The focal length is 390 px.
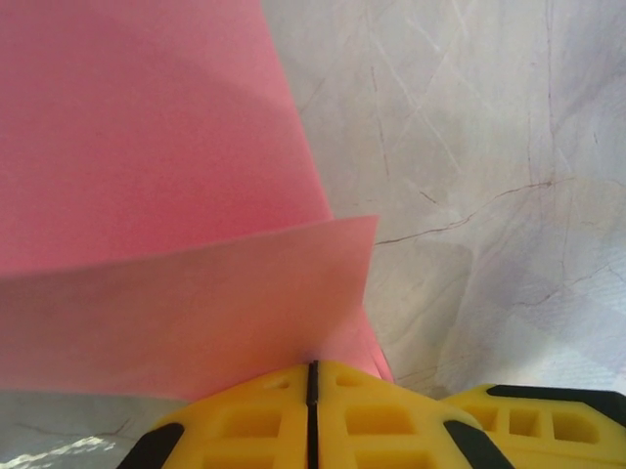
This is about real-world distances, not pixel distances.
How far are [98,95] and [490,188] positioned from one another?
93 mm

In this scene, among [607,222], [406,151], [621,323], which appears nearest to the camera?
[406,151]

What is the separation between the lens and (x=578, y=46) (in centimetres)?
9.8

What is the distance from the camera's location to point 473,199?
0.330 ft

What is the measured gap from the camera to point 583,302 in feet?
0.558

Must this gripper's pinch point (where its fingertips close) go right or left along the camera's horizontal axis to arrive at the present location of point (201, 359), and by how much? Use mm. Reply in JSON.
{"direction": "left", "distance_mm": 21}

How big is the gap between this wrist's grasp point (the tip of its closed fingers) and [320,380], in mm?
16

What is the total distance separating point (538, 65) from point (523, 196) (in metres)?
0.036

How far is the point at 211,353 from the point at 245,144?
0.132 feet

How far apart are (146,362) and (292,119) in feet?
0.163

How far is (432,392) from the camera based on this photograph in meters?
0.130

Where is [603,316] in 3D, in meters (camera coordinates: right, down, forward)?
(0.150, 0.041, 0.192)

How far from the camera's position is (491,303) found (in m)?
0.127

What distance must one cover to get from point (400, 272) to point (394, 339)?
0.072 feet

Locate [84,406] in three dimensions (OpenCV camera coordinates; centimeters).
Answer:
(-3.9, 3.0, 6.6)

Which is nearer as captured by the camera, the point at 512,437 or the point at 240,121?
the point at 240,121

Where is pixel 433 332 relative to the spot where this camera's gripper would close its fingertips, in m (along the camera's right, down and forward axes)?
(0.037, -0.006, 0.023)

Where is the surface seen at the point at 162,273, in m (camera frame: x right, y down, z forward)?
(-0.024, 0.006, 0.063)

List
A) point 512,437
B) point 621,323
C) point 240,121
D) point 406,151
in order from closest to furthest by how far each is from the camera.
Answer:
point 240,121, point 406,151, point 512,437, point 621,323

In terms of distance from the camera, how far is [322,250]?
7.8cm

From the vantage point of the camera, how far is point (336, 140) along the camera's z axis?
72 mm

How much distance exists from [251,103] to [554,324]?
0.538ft

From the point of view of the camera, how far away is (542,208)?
0.395 feet

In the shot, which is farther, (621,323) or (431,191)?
(621,323)

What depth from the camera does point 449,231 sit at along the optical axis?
0.100 metres

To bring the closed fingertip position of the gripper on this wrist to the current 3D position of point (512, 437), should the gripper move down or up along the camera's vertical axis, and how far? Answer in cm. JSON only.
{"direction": "down", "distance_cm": 2.0}
